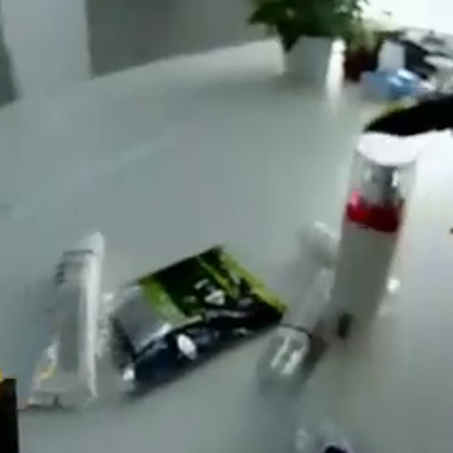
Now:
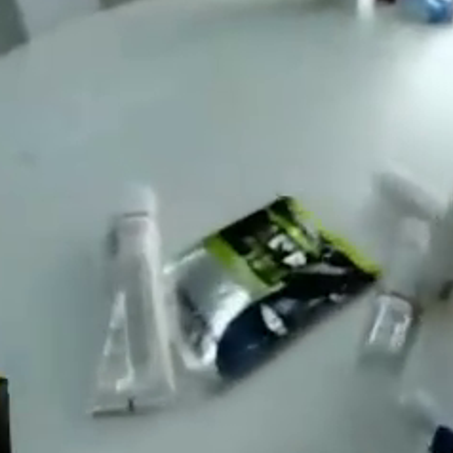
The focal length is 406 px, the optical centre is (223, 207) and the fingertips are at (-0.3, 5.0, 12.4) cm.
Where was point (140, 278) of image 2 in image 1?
[78, 303]
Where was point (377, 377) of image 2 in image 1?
[276, 398]
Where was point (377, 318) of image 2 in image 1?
[280, 348]
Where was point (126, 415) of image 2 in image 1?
[51, 410]
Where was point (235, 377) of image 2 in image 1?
[149, 389]
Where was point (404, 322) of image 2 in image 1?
[300, 351]
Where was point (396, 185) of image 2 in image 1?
[316, 239]
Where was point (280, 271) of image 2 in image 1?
[200, 306]
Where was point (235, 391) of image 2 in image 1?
[148, 400]
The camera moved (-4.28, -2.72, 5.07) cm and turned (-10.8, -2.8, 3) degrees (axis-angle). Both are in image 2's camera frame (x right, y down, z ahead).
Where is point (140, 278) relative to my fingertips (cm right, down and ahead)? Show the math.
Match in image 1: (78, 303)
Lens distortion: too large to triangulate
Depth: about 28.1 cm
Right of the camera: about -5.9 cm
Down from the camera: about 5.0 cm
Offset = (right, down, depth) - fingertips = (-5.9, 5.0, 28.1) - (-0.3, 5.0, 12.4) = (-5.6, 0.0, 15.7) cm
Would closing now pinch that exact spot? no
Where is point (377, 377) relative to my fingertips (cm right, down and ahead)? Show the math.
Match in image 1: (276, 398)
Lens distortion: too large to triangulate
Depth: about 23.0 cm
Right of the camera: about 9.9 cm
Down from the camera: about 10.9 cm
Offset = (right, down, depth) - fingertips = (9.9, 10.9, 23.0) - (-0.3, 5.0, 12.4) = (10.2, 5.9, 10.6) cm
Would closing now pinch that exact spot? no
